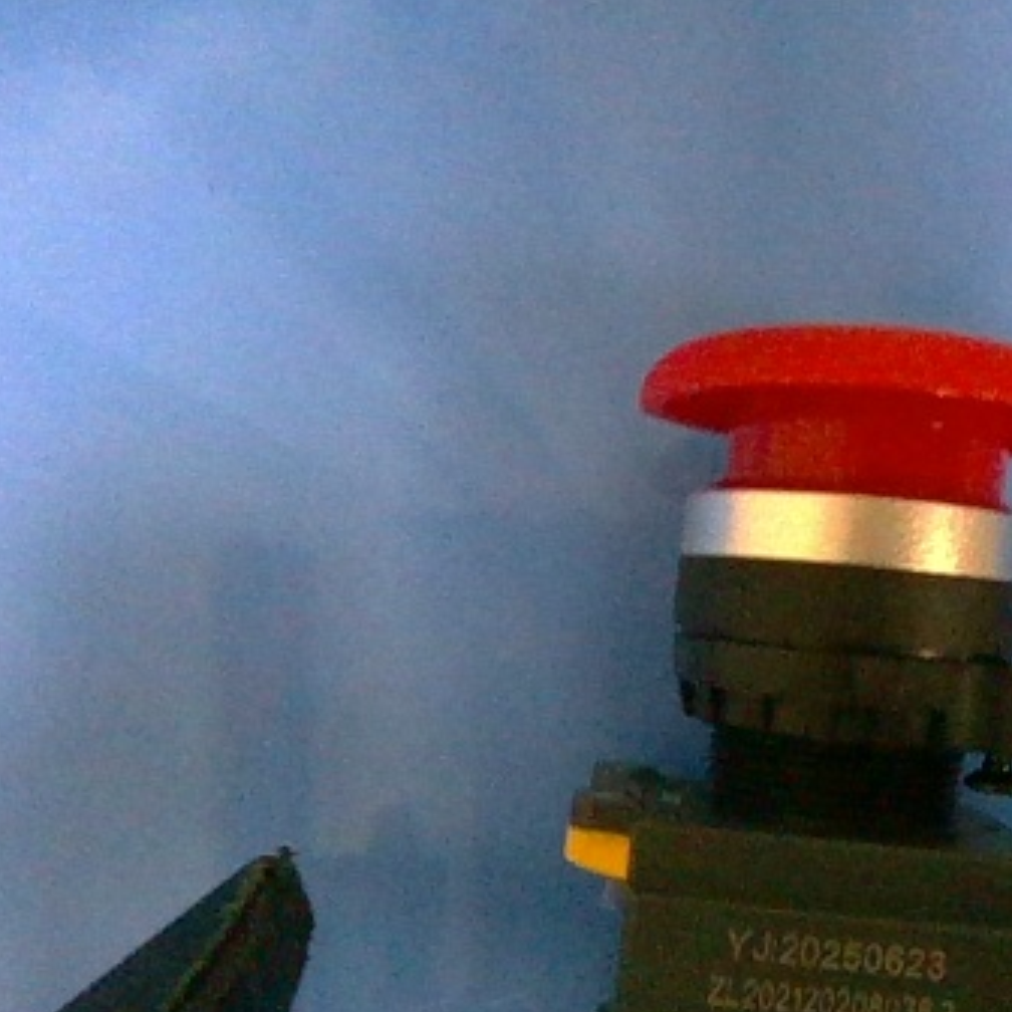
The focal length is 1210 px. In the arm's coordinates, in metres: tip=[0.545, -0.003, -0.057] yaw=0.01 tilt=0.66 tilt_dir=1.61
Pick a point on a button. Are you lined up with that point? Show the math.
Button: pixel (853, 838)
Where the gripper would land, going straight down: (760, 867)
Gap right in the image ≈ 0.005 m
Gap up in the image ≈ 0.003 m
Image right, in the arm's axes = (cos(yaw), sin(yaw)) = (cos(0.01), sin(0.01)) = (1.000, 0.010)
Image up, in the arm's axes = (-sin(yaw), cos(yaw)) = (-0.010, 1.000)
Move = gap right * image right + gap up * image up = 0.005 * (1.000, 0.010) + 0.003 * (-0.010, 1.000) = (0.005, 0.003) m
New position = tip + move = (0.545, -0.003) + (0.005, 0.003) = (0.550, 0.000) m
Distance to move = sqrt(0.005^2 + 0.003^2) = 0.006 m
Lined up (within 0.02 m)? 0.006 < 0.02, so yes
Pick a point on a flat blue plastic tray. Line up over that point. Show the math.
Flat blue plastic tray: pixel (143, 329)
Where the gripper would land, going straight down: (760, 867)
Gap right in the image ≈ -0.063 m
Gap up in the image ≈ 0.053 m
Image right, in the arm's axes = (cos(yaw), sin(yaw)) = (cos(0.01), sin(0.01)) = (1.000, 0.010)
Image up, in the arm's axes = (-sin(yaw), cos(yaw)) = (-0.010, 1.000)
Move = gap right * image right + gap up * image up = -0.063 * (1.000, 0.010) + 0.053 * (-0.010, 1.000) = (-0.064, 0.052) m
New position = tip + move = (0.545, -0.003) + (-0.064, 0.052) = (0.481, 0.049) m
Distance to move = sqrt((-0.064)^2 + 0.052^2) = 0.082 m
Lined up before the move (within 0.02 m)? 0.082 >= 0.02, so no
